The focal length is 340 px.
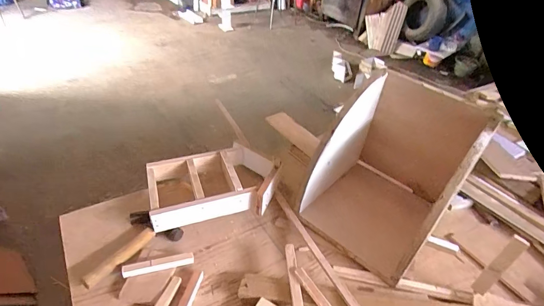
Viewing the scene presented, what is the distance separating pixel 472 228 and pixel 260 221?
574mm

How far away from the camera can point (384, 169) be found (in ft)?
3.384

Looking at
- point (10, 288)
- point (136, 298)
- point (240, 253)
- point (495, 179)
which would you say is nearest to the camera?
point (136, 298)

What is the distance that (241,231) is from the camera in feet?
2.723

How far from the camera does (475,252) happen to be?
2.875ft

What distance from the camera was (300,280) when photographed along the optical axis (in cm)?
67.0

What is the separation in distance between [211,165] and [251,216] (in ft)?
0.647

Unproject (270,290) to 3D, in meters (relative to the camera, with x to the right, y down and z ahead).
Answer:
(-0.004, 0.282, 0.695)

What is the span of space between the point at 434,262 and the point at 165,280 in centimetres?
61.5

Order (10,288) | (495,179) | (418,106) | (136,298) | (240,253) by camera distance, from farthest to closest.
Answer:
(10,288), (495,179), (418,106), (240,253), (136,298)

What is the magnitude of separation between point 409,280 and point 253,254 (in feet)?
1.150

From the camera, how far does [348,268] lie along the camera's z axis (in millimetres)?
767

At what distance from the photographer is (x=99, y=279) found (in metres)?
0.688

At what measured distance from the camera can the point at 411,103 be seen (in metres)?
0.889

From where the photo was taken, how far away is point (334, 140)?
79.6 centimetres

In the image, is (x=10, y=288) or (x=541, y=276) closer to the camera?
(x=541, y=276)

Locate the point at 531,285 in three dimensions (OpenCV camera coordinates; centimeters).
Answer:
(60.7, 31.0, 79.5)

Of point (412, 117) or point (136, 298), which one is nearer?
point (136, 298)

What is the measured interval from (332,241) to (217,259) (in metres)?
0.282

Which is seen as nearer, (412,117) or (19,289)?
(412,117)

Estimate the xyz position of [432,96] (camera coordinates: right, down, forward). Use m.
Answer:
(0.403, -0.143, 0.853)

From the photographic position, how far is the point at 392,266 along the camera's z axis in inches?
28.31

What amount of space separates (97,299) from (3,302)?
102.2 centimetres
